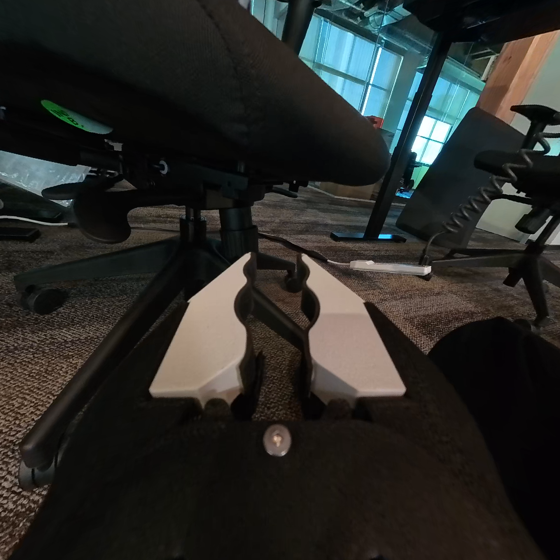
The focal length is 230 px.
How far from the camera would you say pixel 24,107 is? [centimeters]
Looks like 21.4 cm.
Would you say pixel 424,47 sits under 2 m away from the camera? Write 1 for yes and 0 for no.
0
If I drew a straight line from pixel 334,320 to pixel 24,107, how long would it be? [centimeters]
Somewhere around 33.2 cm.
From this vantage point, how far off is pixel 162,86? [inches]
Somewhere near 4.9 in.
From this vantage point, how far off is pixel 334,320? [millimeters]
It's about 86 mm away.
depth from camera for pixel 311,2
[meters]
Roughly 0.465 m from the viewpoint.
